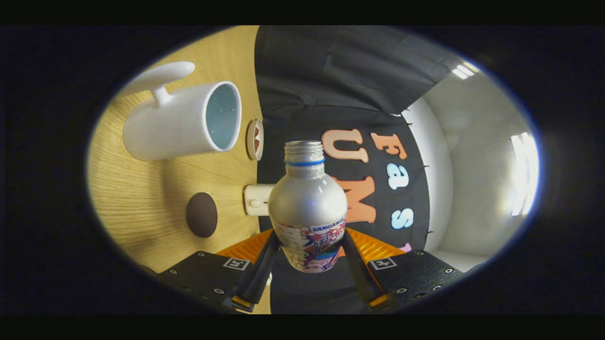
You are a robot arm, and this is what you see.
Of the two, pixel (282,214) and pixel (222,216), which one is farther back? Comparing how far pixel (282,214) and pixel (222,216) are from the camera, the farther is pixel (222,216).
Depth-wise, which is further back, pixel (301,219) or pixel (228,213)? Depth comparison of pixel (301,219) and pixel (228,213): the farther is pixel (228,213).
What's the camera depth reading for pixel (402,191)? From where the picture was taken, pixel (402,191) is about 34.5in away.
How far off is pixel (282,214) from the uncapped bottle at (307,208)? The distance of the uncapped bottle at (307,208) from pixel (282,214) is about 0.8in.
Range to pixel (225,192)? The camera's distance to pixel (225,192) comes out to 13.3in.
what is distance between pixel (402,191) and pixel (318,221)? The actual distance between pixel (402,191) and pixel (318,221) is close to 39.3in.
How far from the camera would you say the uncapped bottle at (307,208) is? In camera coordinates, the uncapped bottle at (307,208) has a depth of 3.9in.
